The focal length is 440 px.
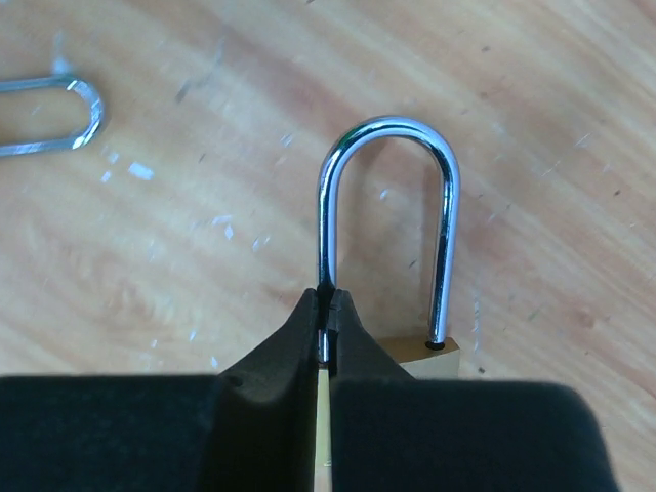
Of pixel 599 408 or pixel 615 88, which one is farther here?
pixel 599 408

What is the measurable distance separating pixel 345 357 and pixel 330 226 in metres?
0.067

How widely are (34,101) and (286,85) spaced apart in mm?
89

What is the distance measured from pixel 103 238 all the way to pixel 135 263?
0.015 meters

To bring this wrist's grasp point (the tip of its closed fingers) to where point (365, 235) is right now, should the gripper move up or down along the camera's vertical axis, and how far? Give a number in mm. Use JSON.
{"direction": "up", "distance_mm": 23}

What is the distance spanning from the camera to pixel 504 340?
171 millimetres

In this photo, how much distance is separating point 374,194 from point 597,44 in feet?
0.295

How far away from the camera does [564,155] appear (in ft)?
0.498

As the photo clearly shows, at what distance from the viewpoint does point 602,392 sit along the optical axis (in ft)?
0.571

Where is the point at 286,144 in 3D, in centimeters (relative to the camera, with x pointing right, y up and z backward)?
(-1.4, 3.6, -15.7)

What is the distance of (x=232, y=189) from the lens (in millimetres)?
162

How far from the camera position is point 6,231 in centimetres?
17.1

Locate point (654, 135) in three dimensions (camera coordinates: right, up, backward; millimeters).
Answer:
(115, 39, -149)

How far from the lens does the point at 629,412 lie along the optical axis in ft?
0.577

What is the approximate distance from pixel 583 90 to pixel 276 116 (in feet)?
0.349

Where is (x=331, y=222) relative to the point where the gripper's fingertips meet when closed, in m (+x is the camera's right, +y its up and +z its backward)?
(0.001, 0.026, 0.002)

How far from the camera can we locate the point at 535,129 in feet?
0.493

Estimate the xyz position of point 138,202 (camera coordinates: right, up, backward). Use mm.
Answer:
(-69, 16, -165)

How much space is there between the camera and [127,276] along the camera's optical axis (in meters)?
0.173

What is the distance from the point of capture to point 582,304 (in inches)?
6.51

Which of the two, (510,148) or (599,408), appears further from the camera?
(599,408)

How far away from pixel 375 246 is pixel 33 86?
0.132 metres

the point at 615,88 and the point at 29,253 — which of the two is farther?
the point at 29,253

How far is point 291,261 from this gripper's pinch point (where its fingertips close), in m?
0.026

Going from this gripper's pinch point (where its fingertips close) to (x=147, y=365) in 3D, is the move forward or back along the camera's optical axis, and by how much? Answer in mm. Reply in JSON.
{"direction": "forward", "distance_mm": 32}
